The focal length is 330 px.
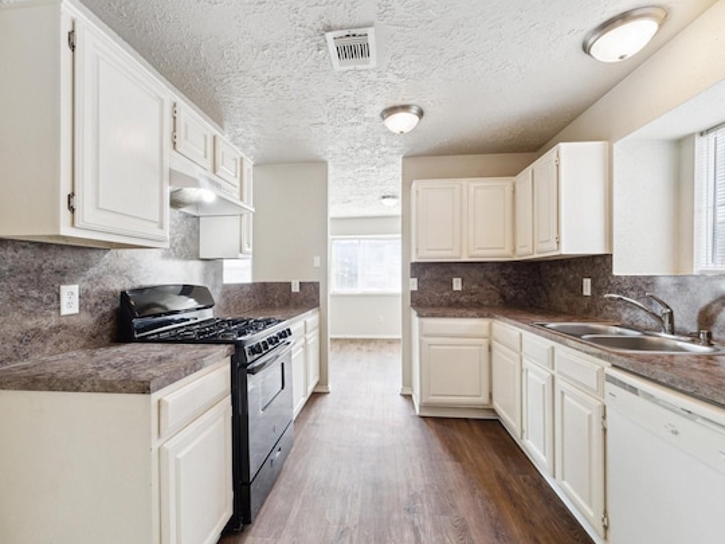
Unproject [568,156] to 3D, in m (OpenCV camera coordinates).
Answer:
(1.35, -0.76, 2.31)

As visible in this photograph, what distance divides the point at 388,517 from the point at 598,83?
9.23 ft

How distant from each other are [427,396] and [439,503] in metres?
1.06

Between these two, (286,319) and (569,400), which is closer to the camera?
(569,400)

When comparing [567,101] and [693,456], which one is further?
[567,101]

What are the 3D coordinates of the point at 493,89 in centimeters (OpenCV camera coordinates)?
(84, -118, 222)

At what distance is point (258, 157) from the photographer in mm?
3372

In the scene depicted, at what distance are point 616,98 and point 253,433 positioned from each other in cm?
293

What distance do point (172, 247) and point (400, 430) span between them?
2.17 meters

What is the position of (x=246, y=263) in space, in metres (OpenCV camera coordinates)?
(-1.22, -0.08, 3.39)

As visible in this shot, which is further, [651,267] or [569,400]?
[651,267]

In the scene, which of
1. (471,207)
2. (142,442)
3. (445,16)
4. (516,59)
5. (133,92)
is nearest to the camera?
(142,442)

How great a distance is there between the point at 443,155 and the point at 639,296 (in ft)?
6.74

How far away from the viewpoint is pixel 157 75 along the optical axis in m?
1.85

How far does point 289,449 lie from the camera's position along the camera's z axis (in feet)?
7.30

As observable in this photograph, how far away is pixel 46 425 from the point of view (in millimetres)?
1015

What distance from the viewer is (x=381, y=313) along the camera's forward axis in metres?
6.60

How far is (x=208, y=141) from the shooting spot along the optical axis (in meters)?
1.88

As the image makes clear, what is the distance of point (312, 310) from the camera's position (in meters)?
3.21

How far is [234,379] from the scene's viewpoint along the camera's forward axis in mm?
1542

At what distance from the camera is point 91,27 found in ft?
3.58

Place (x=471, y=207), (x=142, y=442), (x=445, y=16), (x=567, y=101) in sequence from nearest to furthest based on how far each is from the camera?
(x=142, y=442)
(x=445, y=16)
(x=567, y=101)
(x=471, y=207)

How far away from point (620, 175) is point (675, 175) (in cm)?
28
